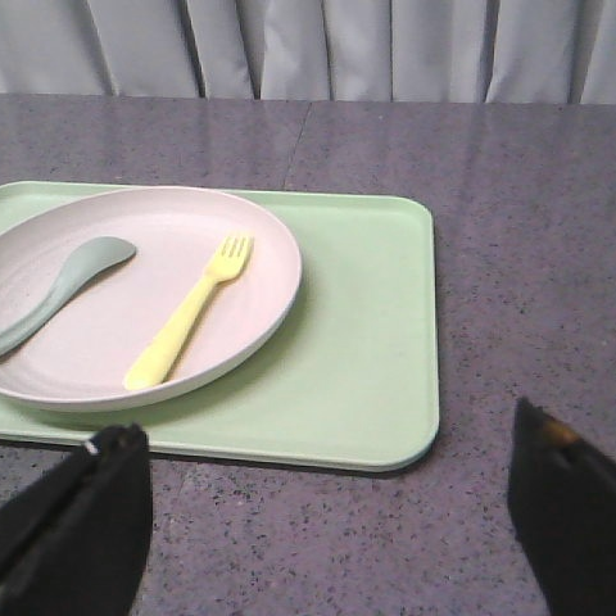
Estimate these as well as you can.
For a grab at the centre of this view, which way should the robot correct to get the round cream plate @ (x=73, y=365), left or right?
Left.
The round cream plate @ (x=73, y=365) sits toward which compass direction, west or east, if this photo was taken with the camera level and looking south?
East.
A card covers exactly one half of the image, right or left. Which half must it be if the fork @ (x=150, y=368) is hidden?
Left.
Was the camera aimed too far left to have the fork @ (x=150, y=368) centred?
No.
